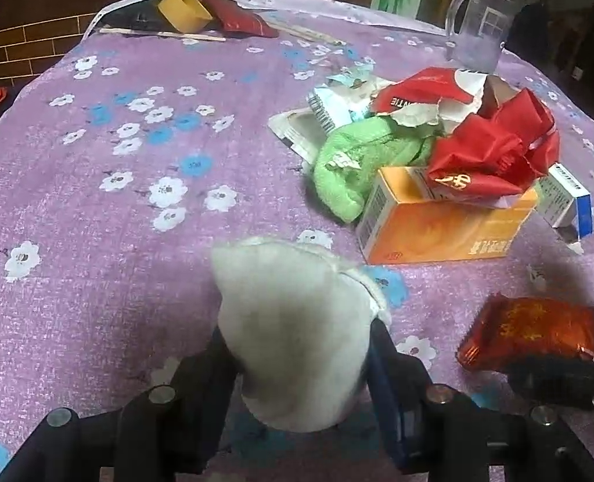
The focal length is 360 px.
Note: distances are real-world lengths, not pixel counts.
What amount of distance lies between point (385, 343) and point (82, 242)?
155mm

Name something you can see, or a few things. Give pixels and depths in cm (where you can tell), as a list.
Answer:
- green cloth (363, 165): 18.8 cm
- clear plastic jug (479, 26)
- white crumpled wad (299, 328): 9.7 cm
- yellow tape roll (186, 8): 37.0 cm
- orange box (444, 223): 16.6 cm
- purple flowered tablecloth (84, 206): 18.1 cm

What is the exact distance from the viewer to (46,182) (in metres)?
0.188

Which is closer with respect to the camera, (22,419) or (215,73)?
(22,419)

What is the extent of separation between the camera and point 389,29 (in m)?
0.586

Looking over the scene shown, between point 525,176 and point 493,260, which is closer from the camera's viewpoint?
point 525,176

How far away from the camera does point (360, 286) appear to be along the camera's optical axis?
109mm

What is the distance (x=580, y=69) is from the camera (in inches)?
81.37

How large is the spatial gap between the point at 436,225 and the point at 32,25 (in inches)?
41.87

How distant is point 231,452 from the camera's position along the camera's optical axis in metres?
0.112

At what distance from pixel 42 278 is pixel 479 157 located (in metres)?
0.210

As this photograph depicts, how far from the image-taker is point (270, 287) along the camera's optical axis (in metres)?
0.099

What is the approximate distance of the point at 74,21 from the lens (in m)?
0.643

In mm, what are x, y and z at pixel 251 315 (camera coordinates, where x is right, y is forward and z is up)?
(-13, 98, -21)

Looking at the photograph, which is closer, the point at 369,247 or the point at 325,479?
the point at 325,479

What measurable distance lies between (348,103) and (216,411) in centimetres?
19.3

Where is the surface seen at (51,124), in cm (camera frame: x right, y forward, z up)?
(-20.1, 23.1, 9.4)

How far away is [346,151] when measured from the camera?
7.57 inches
